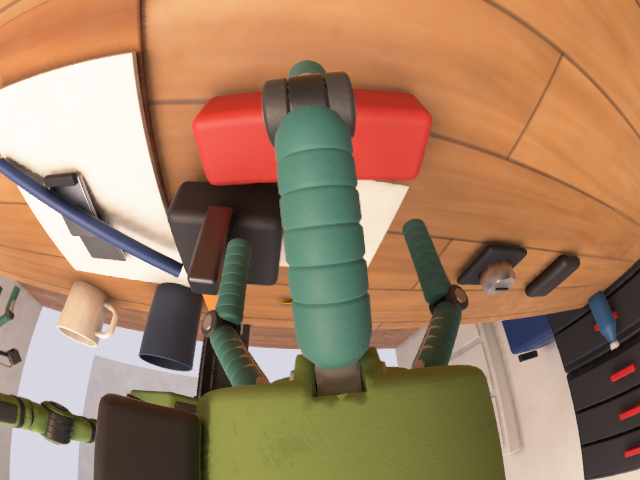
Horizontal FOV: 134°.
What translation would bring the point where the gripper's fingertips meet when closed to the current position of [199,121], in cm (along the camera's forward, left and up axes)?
(1.0, 7.2, 4.8)

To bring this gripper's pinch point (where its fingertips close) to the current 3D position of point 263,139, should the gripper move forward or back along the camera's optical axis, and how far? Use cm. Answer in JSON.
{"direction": "forward", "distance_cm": 2.1}

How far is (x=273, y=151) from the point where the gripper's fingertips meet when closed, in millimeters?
51

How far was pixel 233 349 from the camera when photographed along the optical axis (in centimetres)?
10.4

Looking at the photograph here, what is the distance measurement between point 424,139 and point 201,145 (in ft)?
0.46

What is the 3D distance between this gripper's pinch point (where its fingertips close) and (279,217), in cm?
6.9

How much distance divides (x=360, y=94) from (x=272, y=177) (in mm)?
79

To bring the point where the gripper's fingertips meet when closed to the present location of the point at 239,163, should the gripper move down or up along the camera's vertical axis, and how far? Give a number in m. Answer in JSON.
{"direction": "up", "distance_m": 0.026}

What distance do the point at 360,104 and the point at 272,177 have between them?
0.07 meters

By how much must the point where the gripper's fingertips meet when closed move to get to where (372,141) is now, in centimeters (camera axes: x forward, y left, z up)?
(2.5, -3.1, 3.7)

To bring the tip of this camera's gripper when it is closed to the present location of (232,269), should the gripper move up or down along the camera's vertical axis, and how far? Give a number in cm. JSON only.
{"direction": "down", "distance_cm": 3.7}

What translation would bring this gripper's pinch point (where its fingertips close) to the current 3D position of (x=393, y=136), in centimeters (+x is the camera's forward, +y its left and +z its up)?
(2.2, -4.4, 4.0)

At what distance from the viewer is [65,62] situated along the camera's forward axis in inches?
4.38

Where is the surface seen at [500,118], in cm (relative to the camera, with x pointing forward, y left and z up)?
(18.1, -15.3, 10.3)

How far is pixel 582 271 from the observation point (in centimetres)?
41.6

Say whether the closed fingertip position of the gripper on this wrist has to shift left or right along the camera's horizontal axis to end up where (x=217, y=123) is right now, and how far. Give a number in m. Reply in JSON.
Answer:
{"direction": "left", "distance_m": 0.060}

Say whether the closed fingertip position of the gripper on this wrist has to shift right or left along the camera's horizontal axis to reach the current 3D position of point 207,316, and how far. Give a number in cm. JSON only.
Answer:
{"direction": "left", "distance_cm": 5.5}

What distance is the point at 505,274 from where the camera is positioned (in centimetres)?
29.9

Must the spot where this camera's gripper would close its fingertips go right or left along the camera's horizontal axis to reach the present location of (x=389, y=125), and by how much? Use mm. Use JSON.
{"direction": "right", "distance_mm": 40}

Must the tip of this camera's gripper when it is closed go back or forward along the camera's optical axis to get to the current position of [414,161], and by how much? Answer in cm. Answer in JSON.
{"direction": "forward", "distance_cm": 3.6}
